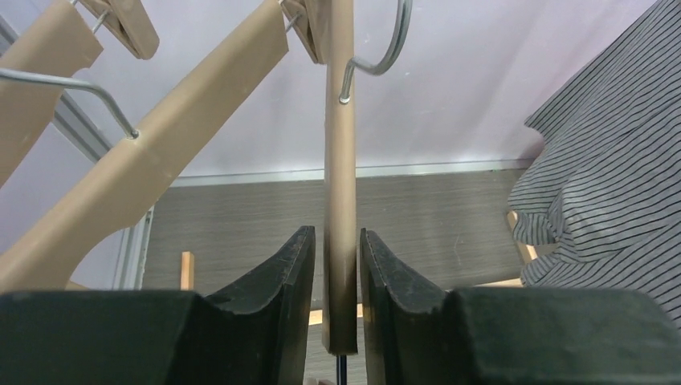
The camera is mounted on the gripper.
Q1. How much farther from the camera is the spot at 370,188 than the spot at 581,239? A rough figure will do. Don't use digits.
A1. Thirty-six centimetres.

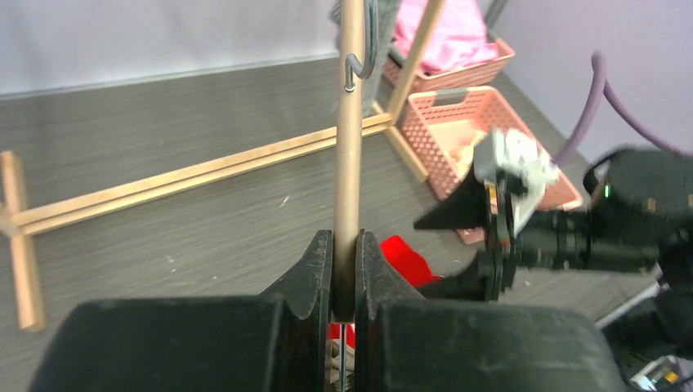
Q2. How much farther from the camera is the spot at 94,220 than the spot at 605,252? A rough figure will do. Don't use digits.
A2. Twenty-one centimetres.

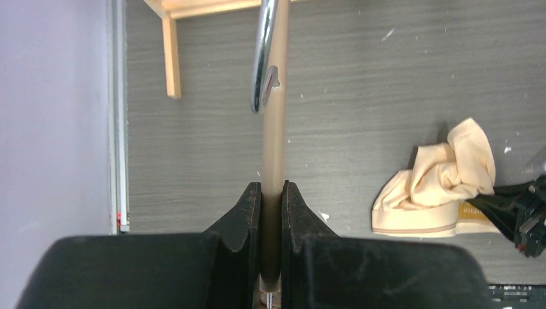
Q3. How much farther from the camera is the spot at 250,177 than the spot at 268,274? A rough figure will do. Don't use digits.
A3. Thirty-three centimetres.

